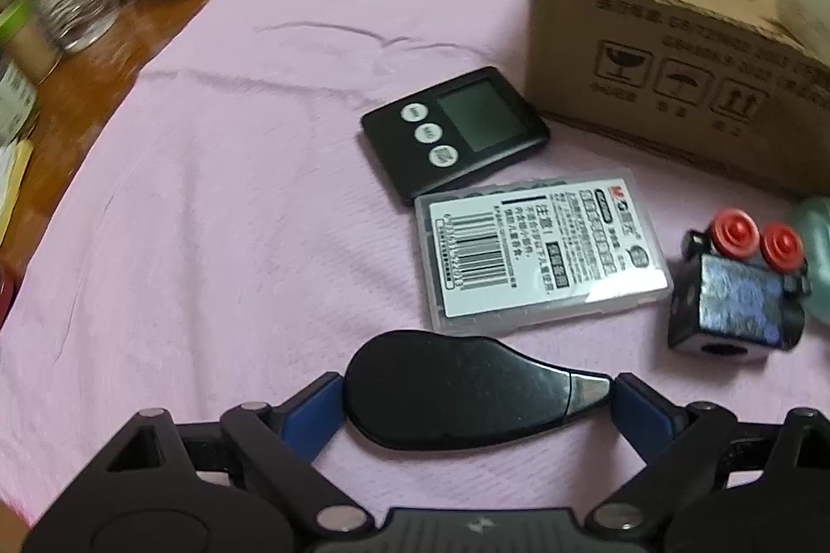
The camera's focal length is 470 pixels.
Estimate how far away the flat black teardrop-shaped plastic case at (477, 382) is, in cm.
15.5
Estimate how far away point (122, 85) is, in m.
0.230
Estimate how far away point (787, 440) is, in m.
0.073
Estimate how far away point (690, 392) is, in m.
0.158
